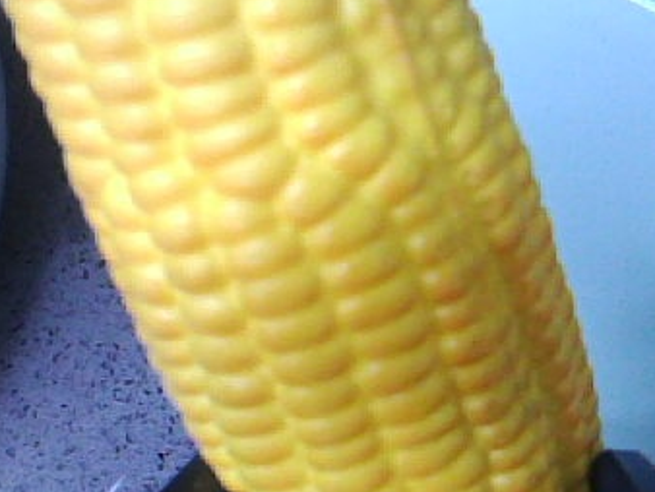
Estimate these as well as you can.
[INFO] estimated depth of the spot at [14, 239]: 29.9 centimeters
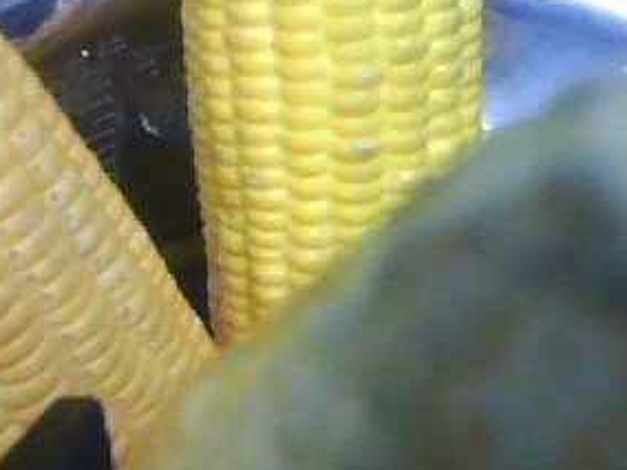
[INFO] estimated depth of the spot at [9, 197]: 11.7 centimeters
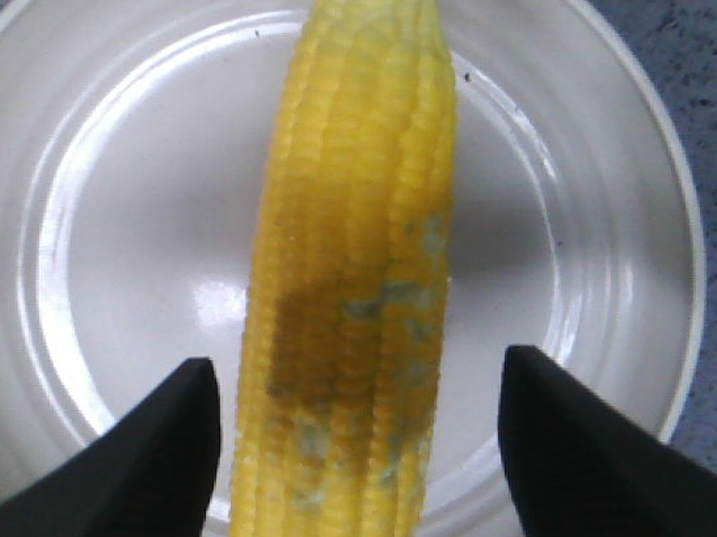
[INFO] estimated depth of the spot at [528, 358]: 11.2 centimeters
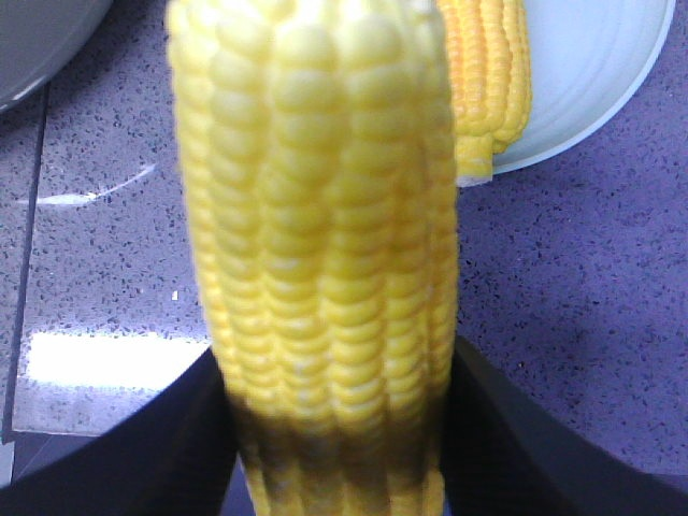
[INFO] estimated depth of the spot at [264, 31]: 6.3 centimeters
